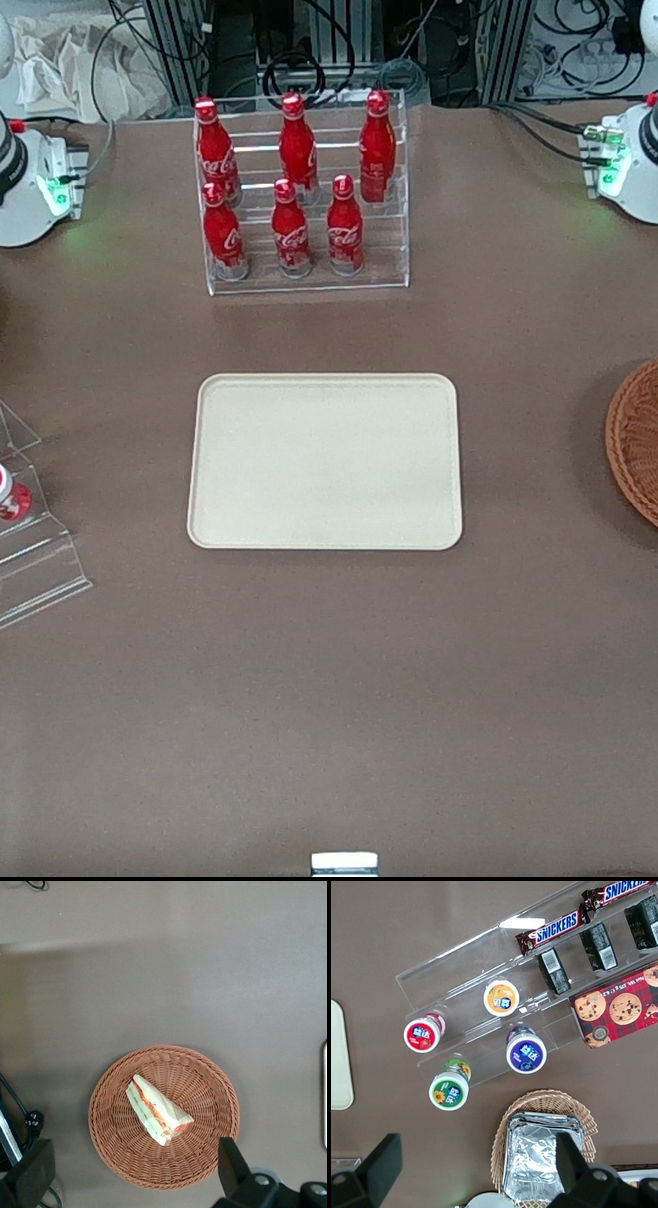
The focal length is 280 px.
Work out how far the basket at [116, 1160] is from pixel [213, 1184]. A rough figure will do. 22 cm
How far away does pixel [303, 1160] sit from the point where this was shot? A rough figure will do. 60 cm
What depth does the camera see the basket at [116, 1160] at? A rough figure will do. 57 cm
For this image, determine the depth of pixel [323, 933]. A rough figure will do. 56 cm
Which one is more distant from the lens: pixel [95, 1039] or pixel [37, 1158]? pixel [95, 1039]
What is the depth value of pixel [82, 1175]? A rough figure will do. 62 cm
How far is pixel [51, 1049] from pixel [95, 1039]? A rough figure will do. 9 cm
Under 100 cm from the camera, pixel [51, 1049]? yes
